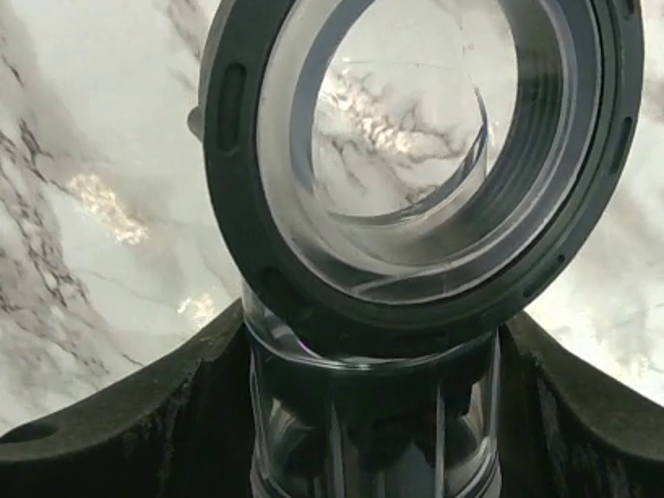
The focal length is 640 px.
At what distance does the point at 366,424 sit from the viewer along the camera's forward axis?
0.116 metres

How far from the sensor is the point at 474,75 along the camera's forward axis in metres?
0.238

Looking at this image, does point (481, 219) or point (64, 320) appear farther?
point (64, 320)

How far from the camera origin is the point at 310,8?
0.088 metres

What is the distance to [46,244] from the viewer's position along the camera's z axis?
253mm

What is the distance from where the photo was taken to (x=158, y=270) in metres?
0.250

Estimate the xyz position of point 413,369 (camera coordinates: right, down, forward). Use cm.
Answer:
(1.5, 2.2, 11.5)

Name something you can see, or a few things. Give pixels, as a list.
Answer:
- dark grey collar ring (232, 80)
- clear pipe fitting (369, 461)

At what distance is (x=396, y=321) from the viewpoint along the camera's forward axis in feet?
0.353

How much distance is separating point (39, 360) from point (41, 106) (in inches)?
3.80

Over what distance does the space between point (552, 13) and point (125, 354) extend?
0.675ft

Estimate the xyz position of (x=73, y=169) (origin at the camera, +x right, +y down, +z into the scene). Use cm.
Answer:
(-9.7, -3.0, 25.2)

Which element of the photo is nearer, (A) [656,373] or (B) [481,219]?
(B) [481,219]

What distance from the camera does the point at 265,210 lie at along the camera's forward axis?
0.094m

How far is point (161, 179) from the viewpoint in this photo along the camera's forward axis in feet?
0.817

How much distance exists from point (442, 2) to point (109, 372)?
0.189m

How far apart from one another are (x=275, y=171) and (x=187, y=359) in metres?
0.040
